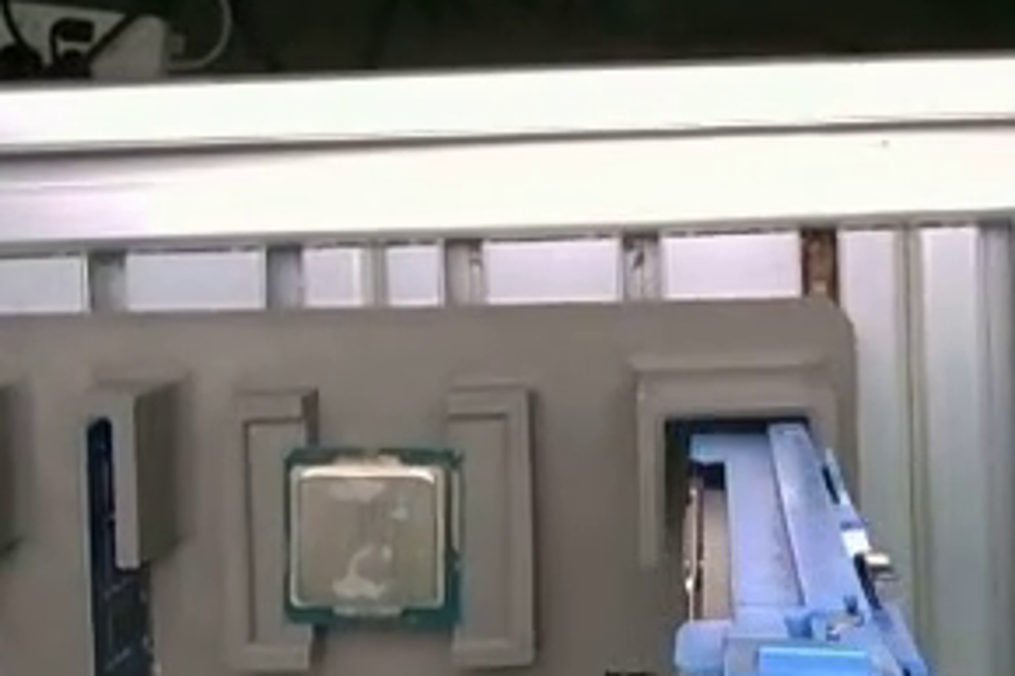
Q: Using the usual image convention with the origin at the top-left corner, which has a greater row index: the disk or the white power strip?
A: the disk
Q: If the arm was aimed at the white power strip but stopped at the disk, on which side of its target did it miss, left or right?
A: right
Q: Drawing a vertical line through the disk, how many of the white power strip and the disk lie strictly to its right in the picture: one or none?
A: none
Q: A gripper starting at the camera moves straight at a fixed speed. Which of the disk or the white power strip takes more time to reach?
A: the white power strip
